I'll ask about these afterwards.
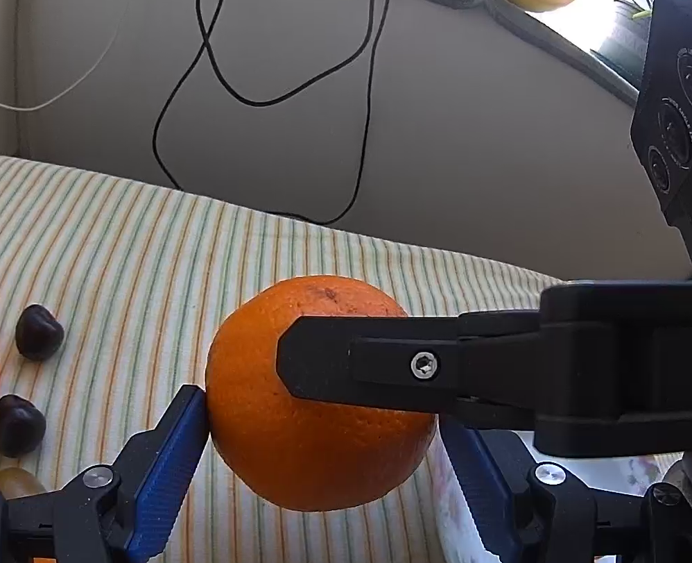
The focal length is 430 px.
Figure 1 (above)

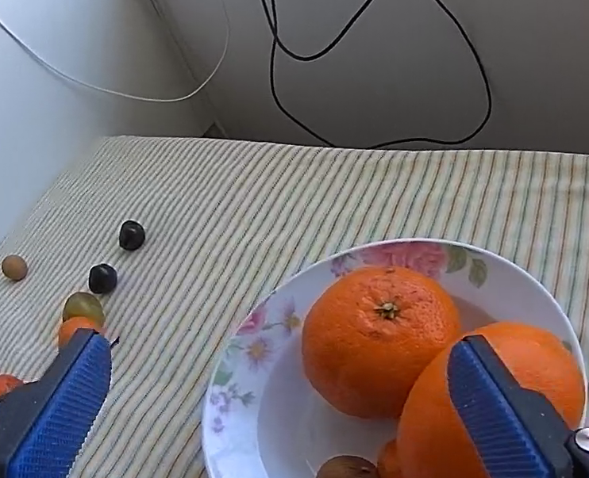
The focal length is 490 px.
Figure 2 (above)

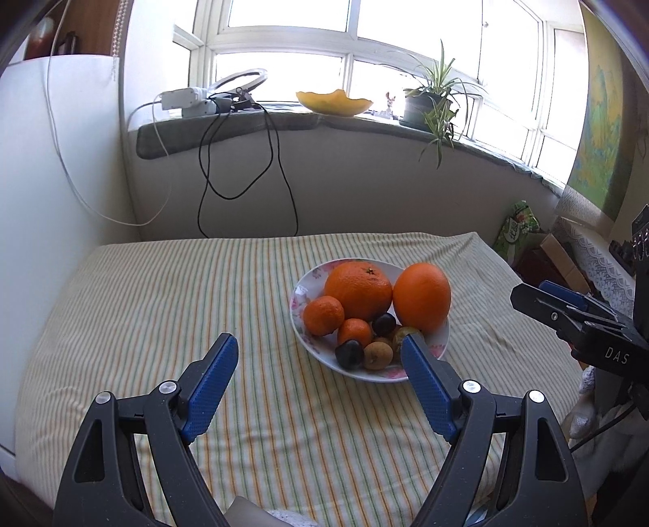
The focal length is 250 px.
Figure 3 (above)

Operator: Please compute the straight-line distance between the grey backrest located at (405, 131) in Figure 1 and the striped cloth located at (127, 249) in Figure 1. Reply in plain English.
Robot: That's roughly 33.2 centimeters.
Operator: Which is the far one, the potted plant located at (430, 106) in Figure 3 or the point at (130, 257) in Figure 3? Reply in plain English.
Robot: The potted plant located at (430, 106) in Figure 3, I'd say.
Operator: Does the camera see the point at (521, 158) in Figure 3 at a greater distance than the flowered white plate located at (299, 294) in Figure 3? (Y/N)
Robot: Y
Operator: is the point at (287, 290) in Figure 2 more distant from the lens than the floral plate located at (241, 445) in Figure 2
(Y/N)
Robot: Y
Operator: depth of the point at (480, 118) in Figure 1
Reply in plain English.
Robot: Close to 43.8 centimeters.
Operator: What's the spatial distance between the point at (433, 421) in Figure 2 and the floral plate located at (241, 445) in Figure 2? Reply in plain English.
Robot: About 10.7 centimeters, straight-line.
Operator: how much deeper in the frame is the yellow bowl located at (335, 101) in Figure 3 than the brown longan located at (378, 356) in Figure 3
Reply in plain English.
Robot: My estimate is 24.3 centimeters.
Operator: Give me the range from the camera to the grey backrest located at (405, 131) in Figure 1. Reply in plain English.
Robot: 44.6 centimeters, roughly.
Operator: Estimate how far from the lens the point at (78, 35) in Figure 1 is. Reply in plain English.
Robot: 31.2 centimeters from the camera.
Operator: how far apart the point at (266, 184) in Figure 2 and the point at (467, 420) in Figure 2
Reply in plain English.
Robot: ~30.8 centimeters
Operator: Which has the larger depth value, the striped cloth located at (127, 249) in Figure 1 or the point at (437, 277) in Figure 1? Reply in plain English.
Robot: That would be the point at (437, 277) in Figure 1.
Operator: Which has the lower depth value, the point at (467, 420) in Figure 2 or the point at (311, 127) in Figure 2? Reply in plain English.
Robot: The point at (467, 420) in Figure 2 is closer.
